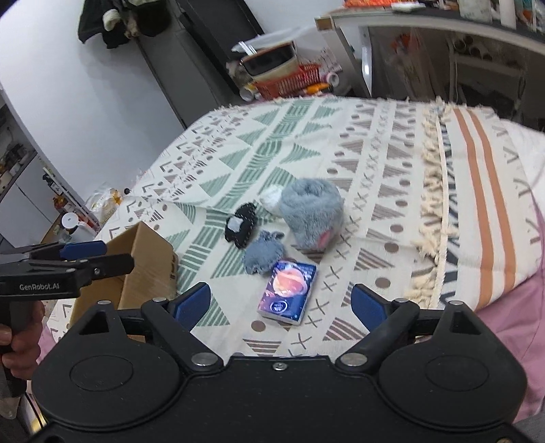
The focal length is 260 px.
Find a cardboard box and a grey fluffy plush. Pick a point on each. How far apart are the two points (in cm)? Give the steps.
Cardboard box: pixel (152, 277), depth ≈ 31.0 cm
Grey fluffy plush: pixel (262, 254), depth ≈ 32.5 cm
Difference in the image plane ≈ 15.4 cm
Depth difference = 32.5 - 31.0 = 1.5 cm
Distance = √(difference in the image plane² + depth difference²) = √(15.4² + 1.5²) = 15.5 cm
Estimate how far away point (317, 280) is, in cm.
29.9
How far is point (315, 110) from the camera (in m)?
0.56
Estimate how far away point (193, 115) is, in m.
1.60
